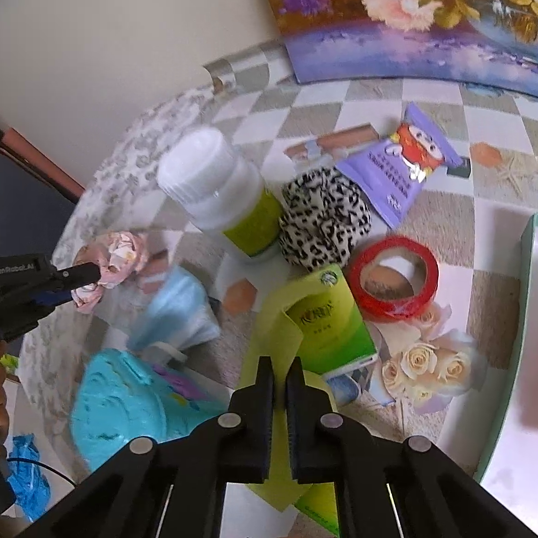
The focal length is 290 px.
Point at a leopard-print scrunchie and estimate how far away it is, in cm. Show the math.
Pixel: (324, 222)
Edges: (278, 224), (370, 213)
Size in the image = √((370 - 278)² + (224 - 213)²) = 93 px
Physical size ≈ 6.5 cm
Distance from the camera = focal length · physical size / size in the image = 290 · 6.5 / 93 = 20.3 cm
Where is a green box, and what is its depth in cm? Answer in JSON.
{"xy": [326, 329], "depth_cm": 16.1}
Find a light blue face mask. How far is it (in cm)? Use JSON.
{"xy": [178, 315], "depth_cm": 21.5}
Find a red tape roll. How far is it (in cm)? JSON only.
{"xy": [396, 278], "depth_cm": 17.7}
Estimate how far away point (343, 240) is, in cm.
17.8
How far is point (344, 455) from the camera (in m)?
0.061
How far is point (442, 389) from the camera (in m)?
0.141
